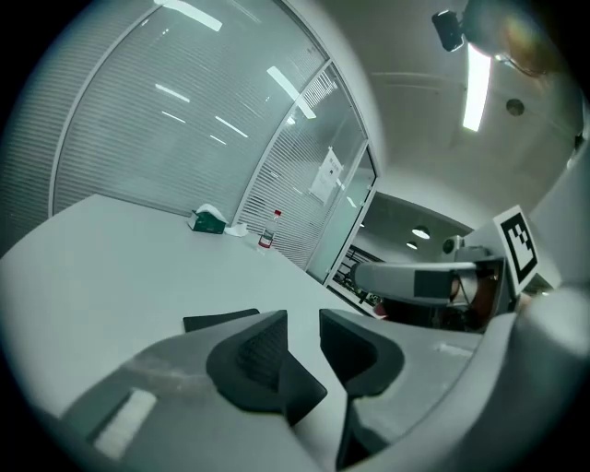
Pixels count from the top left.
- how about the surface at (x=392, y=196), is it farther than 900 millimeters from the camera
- Yes.
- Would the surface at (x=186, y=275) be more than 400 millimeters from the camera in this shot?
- No.
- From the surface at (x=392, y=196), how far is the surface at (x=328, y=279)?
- About 1800 millimeters apart.
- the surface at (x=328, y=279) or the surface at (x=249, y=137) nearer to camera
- I'd say the surface at (x=249, y=137).
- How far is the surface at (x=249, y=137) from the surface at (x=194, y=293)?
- Estimated: 826 millimeters.
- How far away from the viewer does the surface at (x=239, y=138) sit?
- About 647 millimeters.
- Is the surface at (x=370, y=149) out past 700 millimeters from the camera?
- Yes.
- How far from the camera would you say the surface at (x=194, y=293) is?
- It's about 240 millimeters away.
